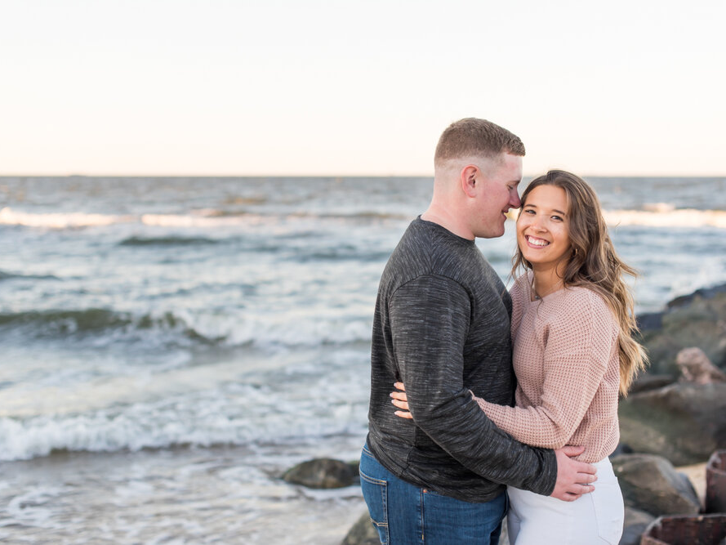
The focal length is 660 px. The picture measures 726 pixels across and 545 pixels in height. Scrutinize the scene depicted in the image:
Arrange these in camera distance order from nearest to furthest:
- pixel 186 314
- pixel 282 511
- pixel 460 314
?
1. pixel 460 314
2. pixel 282 511
3. pixel 186 314

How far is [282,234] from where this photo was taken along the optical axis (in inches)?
1007

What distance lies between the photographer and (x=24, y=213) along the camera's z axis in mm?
34998

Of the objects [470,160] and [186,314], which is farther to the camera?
[186,314]

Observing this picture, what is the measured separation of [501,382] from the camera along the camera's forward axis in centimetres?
233

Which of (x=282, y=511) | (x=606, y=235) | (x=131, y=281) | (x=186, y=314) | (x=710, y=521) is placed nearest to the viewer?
(x=606, y=235)

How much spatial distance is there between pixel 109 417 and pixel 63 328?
4.89 metres

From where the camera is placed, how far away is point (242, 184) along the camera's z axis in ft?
246

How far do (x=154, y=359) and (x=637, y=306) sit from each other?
367 inches

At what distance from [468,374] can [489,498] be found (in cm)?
46

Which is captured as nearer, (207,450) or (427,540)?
(427,540)

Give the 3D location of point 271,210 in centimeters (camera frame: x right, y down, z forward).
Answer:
(-514, -350, 3724)

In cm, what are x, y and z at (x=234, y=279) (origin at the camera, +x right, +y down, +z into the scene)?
(-306, 16, 1581)

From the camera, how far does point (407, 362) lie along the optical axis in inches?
80.2

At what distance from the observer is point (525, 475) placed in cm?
213

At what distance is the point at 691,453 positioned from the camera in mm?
5194

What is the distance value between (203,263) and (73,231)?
11515 millimetres

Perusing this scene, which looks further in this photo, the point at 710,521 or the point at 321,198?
the point at 321,198

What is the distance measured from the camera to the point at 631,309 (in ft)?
8.03

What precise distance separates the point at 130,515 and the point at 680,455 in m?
4.23

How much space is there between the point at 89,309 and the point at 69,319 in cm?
48

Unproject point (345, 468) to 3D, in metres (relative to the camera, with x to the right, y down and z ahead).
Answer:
(-0.13, 1.55, 5.21)

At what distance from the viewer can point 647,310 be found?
12586mm
